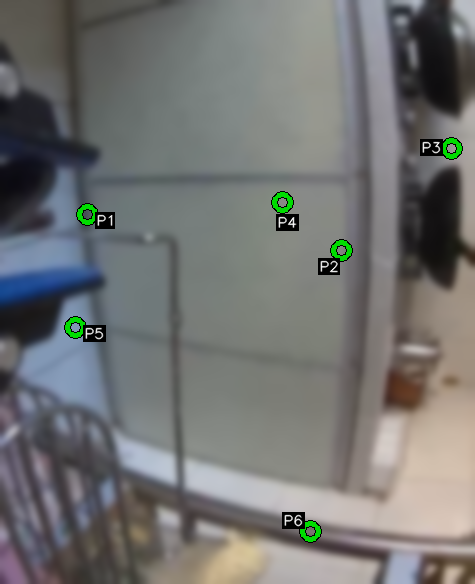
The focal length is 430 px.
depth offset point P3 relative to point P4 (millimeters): 312
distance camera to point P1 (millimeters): 1034
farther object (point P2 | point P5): point P5
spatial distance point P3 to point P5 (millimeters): 1209
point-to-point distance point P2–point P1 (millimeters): 636
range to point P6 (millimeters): 469
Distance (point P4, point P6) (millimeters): 590
